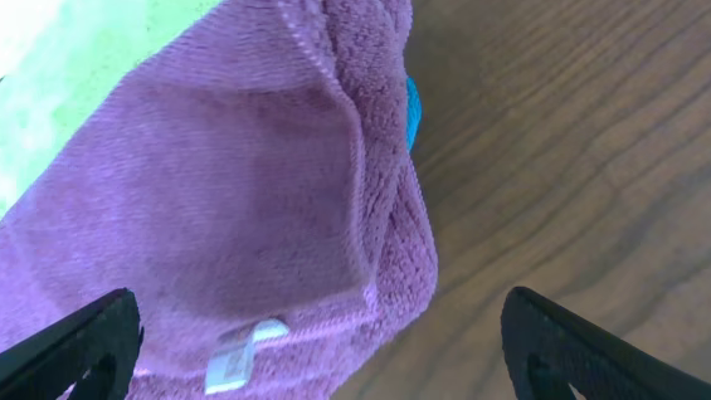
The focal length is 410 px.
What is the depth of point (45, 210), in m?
0.152
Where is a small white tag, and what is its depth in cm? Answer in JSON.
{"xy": [230, 366], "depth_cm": 13.7}
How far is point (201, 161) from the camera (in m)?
0.146
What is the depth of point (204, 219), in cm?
14.8
